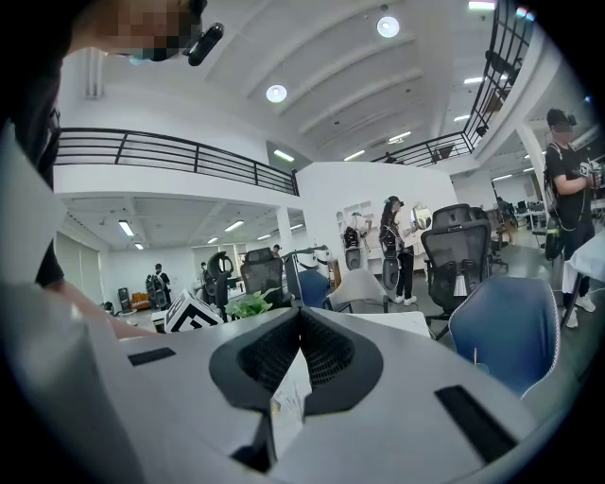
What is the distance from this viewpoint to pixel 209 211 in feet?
10.899

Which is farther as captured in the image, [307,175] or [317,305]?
[307,175]

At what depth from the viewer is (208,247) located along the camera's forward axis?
5.930 metres

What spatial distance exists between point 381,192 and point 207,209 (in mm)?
4211

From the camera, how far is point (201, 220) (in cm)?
371.1

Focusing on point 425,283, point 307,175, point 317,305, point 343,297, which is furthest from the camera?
point 307,175

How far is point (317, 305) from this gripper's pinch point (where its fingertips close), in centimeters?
155.6

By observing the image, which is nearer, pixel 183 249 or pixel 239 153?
pixel 239 153

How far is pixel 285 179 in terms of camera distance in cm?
440.0

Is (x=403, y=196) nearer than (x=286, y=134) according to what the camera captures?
Yes

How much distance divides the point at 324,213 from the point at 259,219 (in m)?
2.435

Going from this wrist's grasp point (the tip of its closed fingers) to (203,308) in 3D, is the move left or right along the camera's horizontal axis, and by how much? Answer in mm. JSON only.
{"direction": "left", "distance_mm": 142}

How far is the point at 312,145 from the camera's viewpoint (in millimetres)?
5787

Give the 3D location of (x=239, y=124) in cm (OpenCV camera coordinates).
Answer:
(-179.5, -325.3, 318.8)

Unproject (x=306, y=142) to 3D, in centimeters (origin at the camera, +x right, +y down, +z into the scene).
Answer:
(15.0, -421.0, 548.8)

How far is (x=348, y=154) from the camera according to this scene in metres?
6.626

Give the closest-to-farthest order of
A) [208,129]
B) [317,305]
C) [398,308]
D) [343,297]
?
[343,297] → [317,305] → [398,308] → [208,129]

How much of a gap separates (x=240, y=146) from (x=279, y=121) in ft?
7.397

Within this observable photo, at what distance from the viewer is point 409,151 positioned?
3.833 meters

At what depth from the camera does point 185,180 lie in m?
1.928

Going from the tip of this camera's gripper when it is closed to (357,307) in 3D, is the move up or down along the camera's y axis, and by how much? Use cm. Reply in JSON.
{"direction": "down", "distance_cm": 106.3}

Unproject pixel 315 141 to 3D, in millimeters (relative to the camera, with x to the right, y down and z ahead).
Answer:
(543, -4457, 5729)

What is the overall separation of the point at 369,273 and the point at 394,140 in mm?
7373

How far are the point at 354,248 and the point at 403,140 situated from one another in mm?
6744

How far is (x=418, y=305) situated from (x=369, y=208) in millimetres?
2205

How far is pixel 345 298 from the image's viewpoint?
1.169 metres

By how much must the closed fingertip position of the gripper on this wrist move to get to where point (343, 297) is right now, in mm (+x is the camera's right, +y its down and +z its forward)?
(360, 454, 1071)
